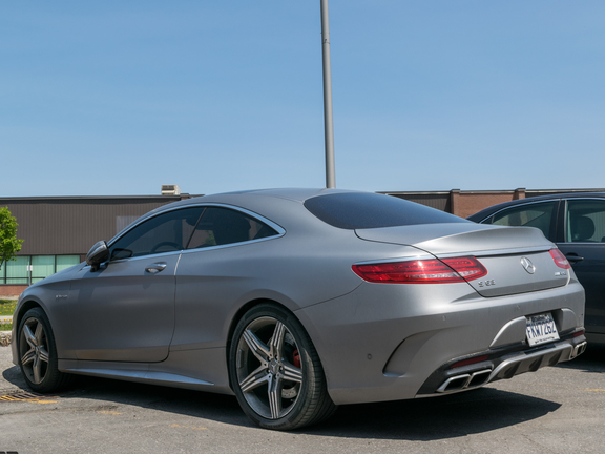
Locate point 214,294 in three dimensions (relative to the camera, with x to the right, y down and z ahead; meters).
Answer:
(-0.56, 0.43, 4.17)

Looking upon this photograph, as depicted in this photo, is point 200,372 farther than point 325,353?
Yes

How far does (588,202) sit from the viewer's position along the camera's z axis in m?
6.03

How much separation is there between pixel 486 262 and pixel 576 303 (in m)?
0.86

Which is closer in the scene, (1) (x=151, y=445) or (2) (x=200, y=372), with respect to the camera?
(1) (x=151, y=445)

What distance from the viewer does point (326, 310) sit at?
3576 mm

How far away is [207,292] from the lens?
4218 millimetres

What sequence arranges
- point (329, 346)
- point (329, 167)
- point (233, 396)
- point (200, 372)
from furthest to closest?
point (329, 167) → point (233, 396) → point (200, 372) → point (329, 346)

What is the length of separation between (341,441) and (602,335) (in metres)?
3.17

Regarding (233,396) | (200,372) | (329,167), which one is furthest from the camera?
(329,167)

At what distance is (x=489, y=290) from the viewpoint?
11.6ft

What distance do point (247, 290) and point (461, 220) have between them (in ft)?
5.13

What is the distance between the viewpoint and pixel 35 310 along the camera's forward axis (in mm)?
5571

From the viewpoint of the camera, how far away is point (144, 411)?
4561 mm

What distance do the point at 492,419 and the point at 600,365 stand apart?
263cm

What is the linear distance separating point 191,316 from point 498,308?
1.96 m

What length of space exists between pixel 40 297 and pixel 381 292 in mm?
3389

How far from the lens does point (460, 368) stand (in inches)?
133

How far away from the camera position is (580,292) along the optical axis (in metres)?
4.14

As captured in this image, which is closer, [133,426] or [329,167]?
[133,426]

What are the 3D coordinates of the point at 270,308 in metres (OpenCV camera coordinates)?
(-0.19, 0.48, 3.86)

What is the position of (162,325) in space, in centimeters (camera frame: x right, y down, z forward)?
(-97, 68, 450)

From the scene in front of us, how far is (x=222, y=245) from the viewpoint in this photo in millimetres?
4390
